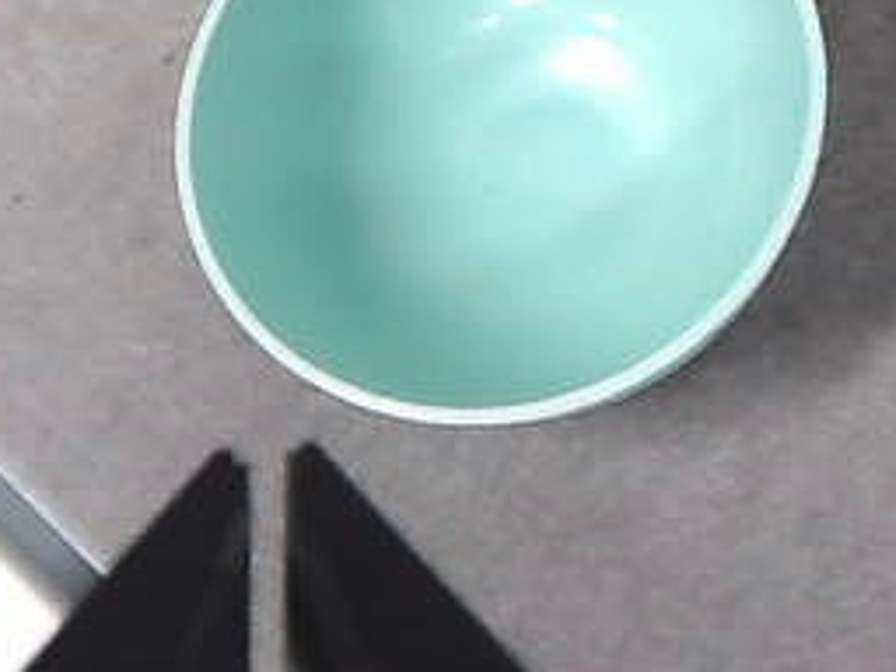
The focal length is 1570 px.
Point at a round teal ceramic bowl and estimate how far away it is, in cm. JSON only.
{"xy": [498, 110], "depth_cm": 33.7}
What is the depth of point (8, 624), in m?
0.344
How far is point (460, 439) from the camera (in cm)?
32.3
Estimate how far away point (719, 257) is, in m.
0.280
